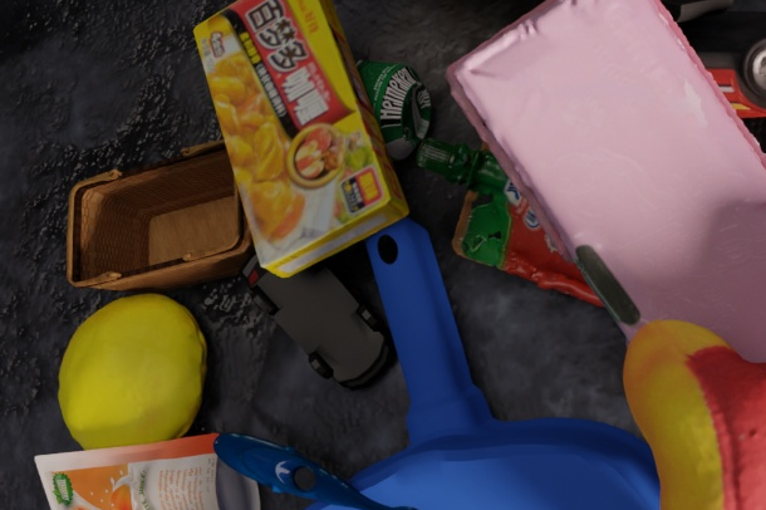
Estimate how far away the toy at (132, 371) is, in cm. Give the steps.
Endpoints: (132, 295), (132, 445)
Real size ≈ 8.4 cm
Size in the image = 445 - 295 = 150 px
Focal length ≈ 1150 px
Distance from the camera = focal length · real size / size in the image = 1150 · 8.4 / 150 = 64.4 cm
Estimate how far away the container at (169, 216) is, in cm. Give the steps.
Endpoints: (66, 225), (247, 226)
Real size ≈ 10.2 cm
Size in the image = √((247 - 66)² + (226 - 225)²) = 181 px
Distance from the camera = focal length · real size / size in the image = 1150 · 10.2 / 181 = 64.8 cm
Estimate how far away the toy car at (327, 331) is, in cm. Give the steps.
Endpoints: (255, 258), (365, 387)
Real size ≈ 8.8 cm
Size in the image = √((365 - 255)² + (387 - 258)²) = 170 px
Distance from the camera = focal length · real size / size in the image = 1150 · 8.8 / 170 = 59.5 cm
